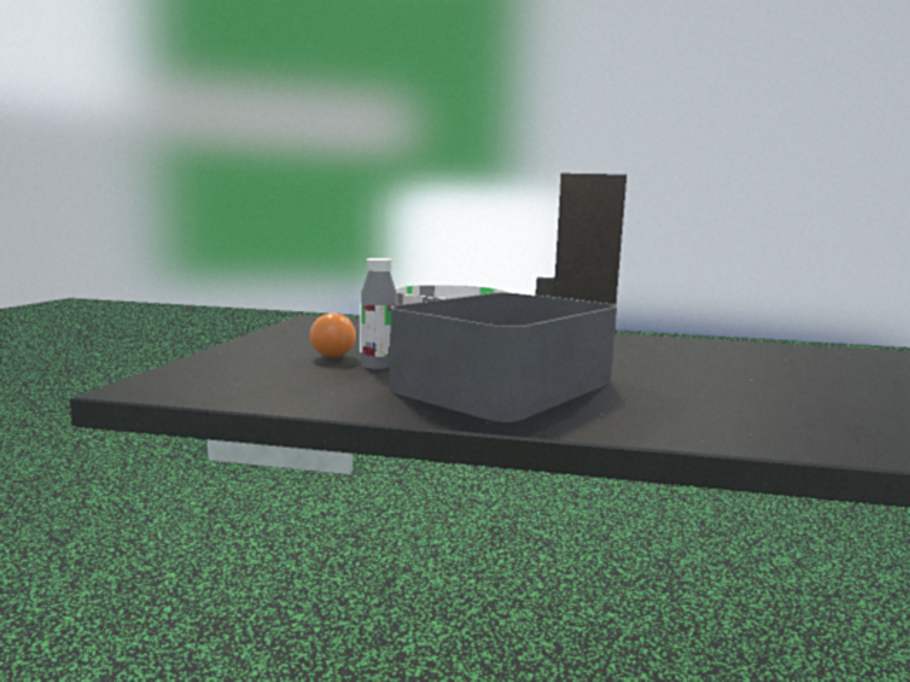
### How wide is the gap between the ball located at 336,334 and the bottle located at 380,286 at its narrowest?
0.020 m

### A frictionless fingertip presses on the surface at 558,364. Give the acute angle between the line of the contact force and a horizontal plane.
0°

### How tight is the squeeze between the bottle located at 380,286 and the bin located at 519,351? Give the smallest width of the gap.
0.059 m

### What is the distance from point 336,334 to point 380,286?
0.089 m

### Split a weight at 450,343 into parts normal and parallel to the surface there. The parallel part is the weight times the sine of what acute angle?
90°

